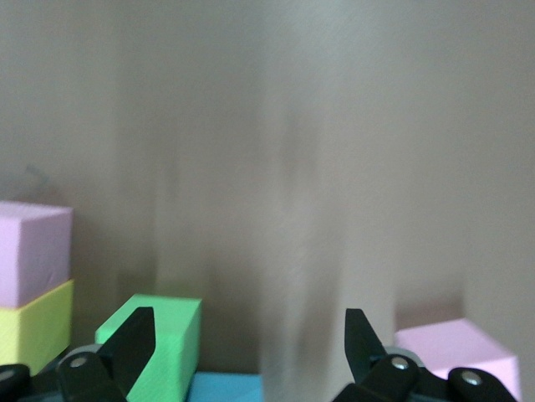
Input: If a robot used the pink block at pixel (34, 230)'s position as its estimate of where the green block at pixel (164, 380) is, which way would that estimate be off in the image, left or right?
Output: left
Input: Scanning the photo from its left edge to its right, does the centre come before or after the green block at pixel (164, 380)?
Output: after
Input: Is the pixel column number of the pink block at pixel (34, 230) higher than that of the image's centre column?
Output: no
